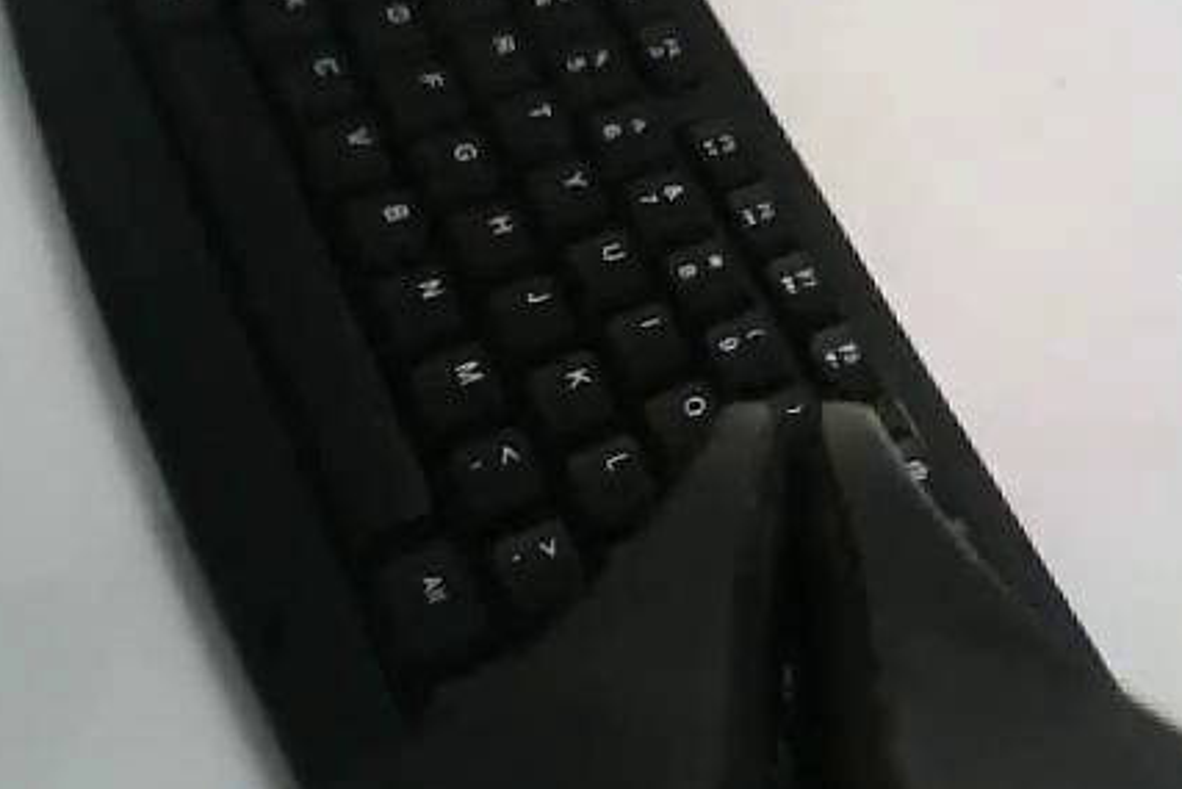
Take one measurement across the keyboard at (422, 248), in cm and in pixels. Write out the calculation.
Physical size ≈ 14.7 cm
Opposite edges: (123, 365), (771, 114)
Size in the image = √((771 − 123)² + (365 − 114)²) = 695 px
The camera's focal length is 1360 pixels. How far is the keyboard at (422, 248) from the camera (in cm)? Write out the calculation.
Distance from the camera = focal length × physical size ÷ size in the image = 1360 × 14.7 ÷ 695 = 28.8 cm
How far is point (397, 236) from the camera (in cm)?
27.6
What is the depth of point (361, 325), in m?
0.27
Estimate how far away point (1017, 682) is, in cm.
7.2
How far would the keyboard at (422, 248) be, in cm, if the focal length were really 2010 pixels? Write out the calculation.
Distance from the camera = focal length × physical size ÷ size in the image = 2010 × 14.7 ÷ 695 = 42.5 cm
